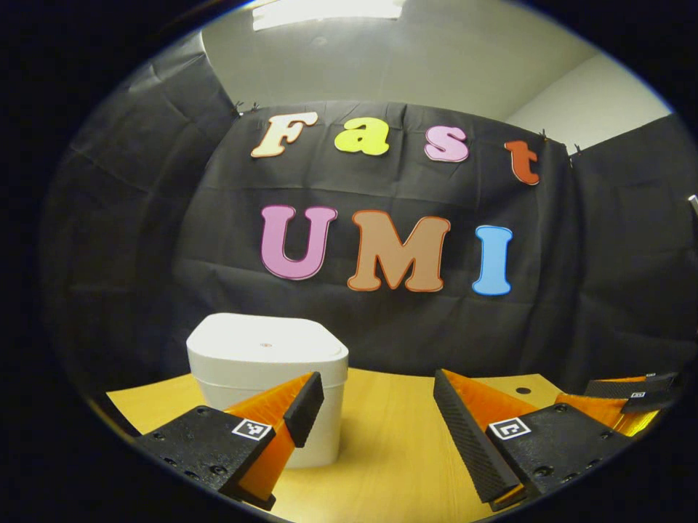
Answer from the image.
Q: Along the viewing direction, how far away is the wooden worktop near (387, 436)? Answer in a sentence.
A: The wooden worktop near (387, 436) is at a depth of 0.352 metres.
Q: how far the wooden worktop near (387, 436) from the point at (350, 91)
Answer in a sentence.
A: Between the wooden worktop near (387, 436) and the point at (350, 91), the distance is 2.495 metres.
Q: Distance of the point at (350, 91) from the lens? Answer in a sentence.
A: The point at (350, 91) is at a depth of 1.554 metres.
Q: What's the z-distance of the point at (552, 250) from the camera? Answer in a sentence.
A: The estimated depth of the point at (552, 250) from the camera is 0.603 metres.
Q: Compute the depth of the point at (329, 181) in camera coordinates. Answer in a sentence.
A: The point at (329, 181) appears at a camera distance of 0.797 metres.
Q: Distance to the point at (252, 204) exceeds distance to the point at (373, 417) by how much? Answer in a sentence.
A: How much farther the point at (252, 204) is than the point at (373, 417) from the camera: 0.397 metres.
